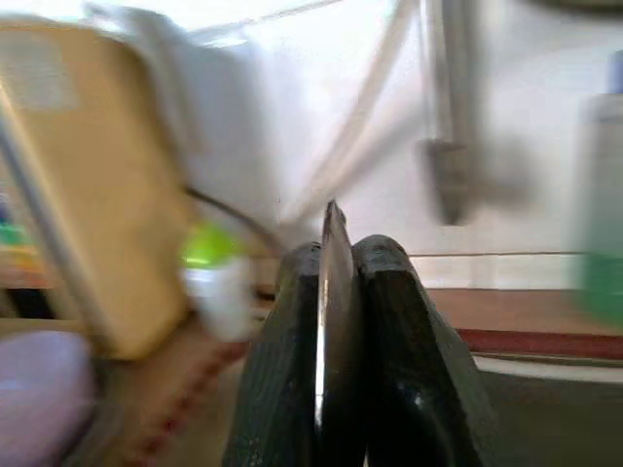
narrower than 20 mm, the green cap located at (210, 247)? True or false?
false
